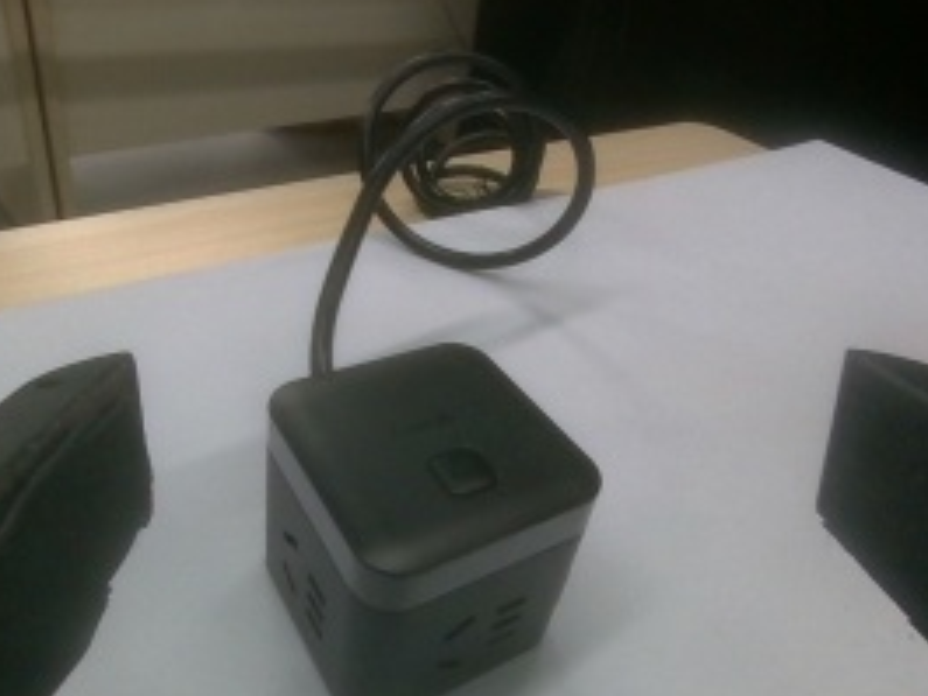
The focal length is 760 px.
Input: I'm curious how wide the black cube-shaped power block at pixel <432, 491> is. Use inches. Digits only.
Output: 3.2
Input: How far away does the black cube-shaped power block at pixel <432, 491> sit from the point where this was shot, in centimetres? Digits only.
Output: 15.5
